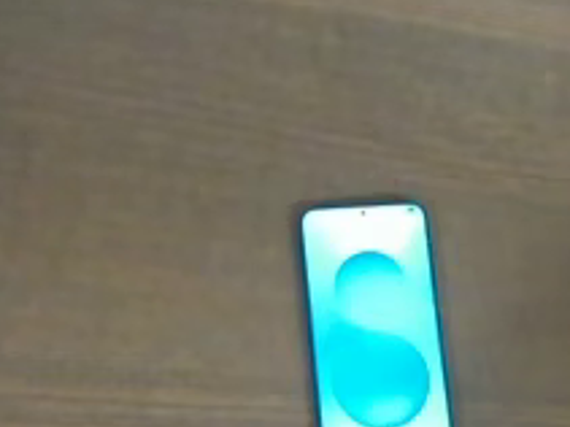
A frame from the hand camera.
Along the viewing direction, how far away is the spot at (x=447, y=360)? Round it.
20 inches
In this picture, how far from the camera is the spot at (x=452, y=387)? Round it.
19 inches
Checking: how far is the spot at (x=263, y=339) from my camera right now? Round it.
20 inches
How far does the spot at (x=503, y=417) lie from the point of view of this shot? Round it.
19 inches
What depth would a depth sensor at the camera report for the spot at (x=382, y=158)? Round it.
21 inches
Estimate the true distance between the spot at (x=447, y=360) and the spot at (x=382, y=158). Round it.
5 inches
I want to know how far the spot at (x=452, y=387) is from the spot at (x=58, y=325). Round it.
9 inches
